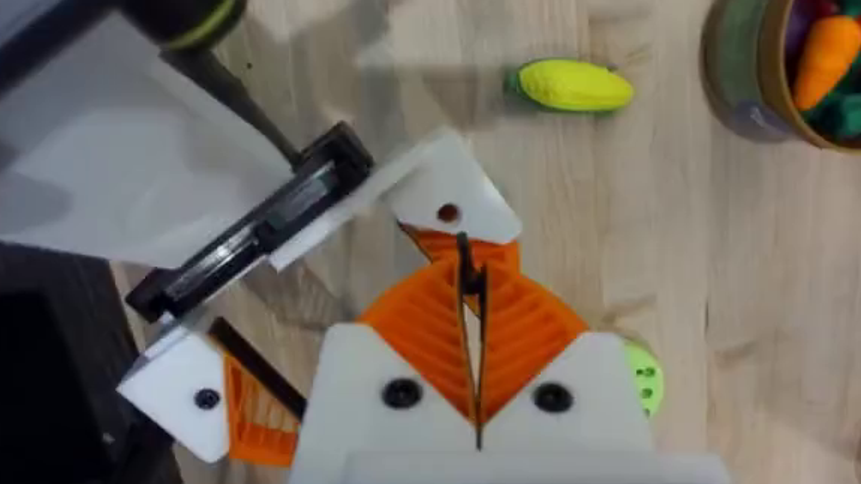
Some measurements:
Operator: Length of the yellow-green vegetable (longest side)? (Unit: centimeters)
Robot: 8.7 cm
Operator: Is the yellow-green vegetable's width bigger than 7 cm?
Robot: no
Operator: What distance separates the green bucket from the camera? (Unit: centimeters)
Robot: 37.4 cm
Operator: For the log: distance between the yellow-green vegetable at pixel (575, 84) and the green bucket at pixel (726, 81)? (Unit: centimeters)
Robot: 10.6 cm
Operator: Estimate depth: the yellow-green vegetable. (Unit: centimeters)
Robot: 36.4 cm
